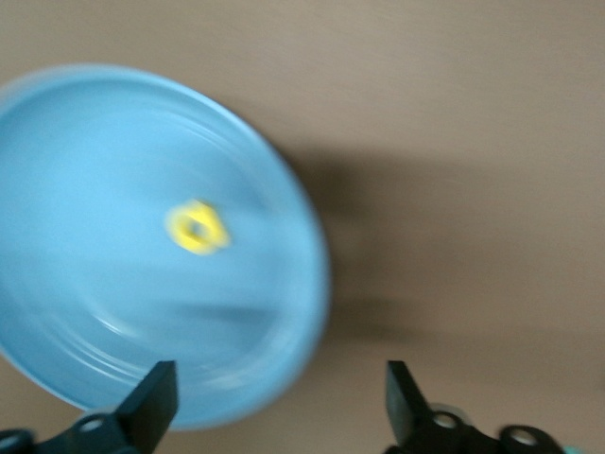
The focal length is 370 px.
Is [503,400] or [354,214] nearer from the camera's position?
[354,214]

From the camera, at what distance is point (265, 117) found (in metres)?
0.183

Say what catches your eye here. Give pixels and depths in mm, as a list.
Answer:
- blue plate [95,141]: 182 mm
- yellow letter [198,228]: 193 mm

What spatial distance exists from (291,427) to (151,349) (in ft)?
0.342

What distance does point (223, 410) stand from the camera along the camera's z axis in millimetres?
211

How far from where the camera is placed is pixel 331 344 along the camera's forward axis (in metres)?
0.221

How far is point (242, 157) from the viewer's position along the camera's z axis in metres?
0.174

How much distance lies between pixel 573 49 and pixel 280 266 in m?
0.171

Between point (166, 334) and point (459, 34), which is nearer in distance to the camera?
point (459, 34)

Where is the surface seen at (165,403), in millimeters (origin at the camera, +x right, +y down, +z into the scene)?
(-53, 66, 139)

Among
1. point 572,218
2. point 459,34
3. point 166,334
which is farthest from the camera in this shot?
point 166,334

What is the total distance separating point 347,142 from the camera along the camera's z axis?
0.604ft

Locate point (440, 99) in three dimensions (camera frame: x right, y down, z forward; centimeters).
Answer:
(6.5, -6.3, 17.5)

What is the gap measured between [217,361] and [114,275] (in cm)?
7.8

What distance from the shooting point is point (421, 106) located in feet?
0.580

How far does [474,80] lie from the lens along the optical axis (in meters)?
0.172

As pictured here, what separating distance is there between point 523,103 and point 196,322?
0.206m

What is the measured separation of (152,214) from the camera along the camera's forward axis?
0.194 meters
